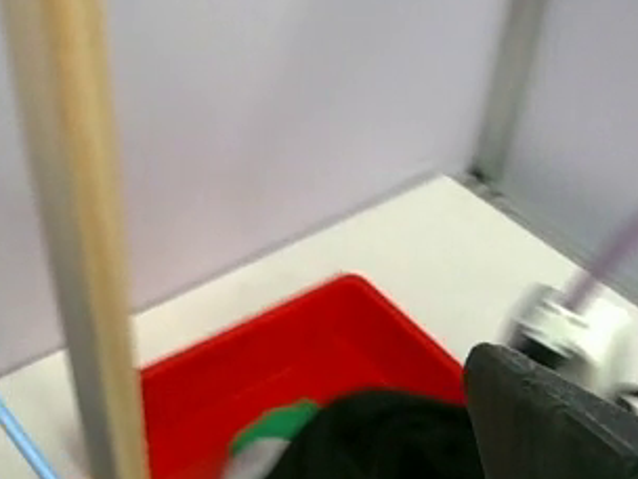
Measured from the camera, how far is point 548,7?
0.933m

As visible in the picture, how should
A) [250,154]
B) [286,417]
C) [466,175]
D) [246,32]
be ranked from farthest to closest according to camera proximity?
[466,175], [250,154], [246,32], [286,417]

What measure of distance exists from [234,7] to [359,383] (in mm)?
361

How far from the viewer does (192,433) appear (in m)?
0.721

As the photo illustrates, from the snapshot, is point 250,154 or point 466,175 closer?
point 250,154

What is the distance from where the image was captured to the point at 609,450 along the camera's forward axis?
0.098 m

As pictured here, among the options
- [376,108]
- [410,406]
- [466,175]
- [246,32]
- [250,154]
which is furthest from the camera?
[466,175]

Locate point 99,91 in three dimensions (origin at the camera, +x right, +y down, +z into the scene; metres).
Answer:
(-0.067, -0.045, 0.244)

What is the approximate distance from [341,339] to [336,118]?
0.232m

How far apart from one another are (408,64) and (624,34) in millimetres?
220

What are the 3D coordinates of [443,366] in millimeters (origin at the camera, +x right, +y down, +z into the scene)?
(106, 109, 711)

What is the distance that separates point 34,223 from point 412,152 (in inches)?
18.72

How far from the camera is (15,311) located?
0.726 meters

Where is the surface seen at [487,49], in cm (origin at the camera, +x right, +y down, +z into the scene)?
(19.3, -21.9, 97.1)

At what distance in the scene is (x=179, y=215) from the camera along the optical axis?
2.613ft

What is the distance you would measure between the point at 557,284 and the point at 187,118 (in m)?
0.444

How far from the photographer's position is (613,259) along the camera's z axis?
38.76 inches

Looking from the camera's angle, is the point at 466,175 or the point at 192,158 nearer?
the point at 192,158

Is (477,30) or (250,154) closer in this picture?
(250,154)

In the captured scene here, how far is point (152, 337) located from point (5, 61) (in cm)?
32.7

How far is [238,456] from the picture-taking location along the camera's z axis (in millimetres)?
612

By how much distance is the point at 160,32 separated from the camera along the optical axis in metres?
0.663

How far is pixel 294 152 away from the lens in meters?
0.854
